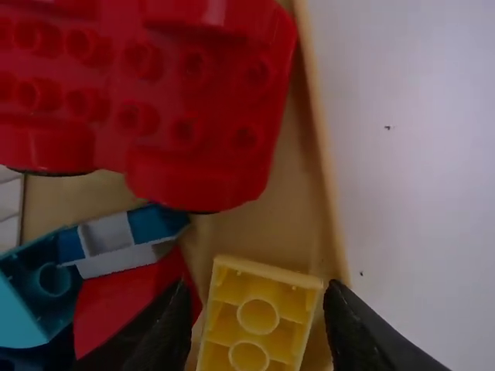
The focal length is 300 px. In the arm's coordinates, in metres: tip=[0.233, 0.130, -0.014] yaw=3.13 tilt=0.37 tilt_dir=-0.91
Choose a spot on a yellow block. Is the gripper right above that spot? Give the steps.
Yellow block: at (259, 318)
Spot straight below the gripper: (256, 295)
Error right in the picture ≈ 0.001 m
Error up in the picture ≈ -0.007 m
Picture right, in the arm's axes = (cos(yaw), sin(yaw)) = (cos(3.13), sin(3.13)) = (-1.000, 0.012)
Picture up, in the arm's axes = (-sin(yaw), cos(yaw)) = (-0.012, -1.000)
Move = error right × picture right + error up × picture up = 0.001 × (-1.000, 0.012) + (-0.007) × (-0.012, -1.000) = (-0.001, 0.007) m
Goal = tip + move = (0.233, 0.130) + (-0.001, 0.007) = (0.232, 0.137) m
Length of the move = √((-0.001)² + 0.007²) = 0.007 m
Lined up (within 0.02 m)? 0.007 < 0.02, so yes
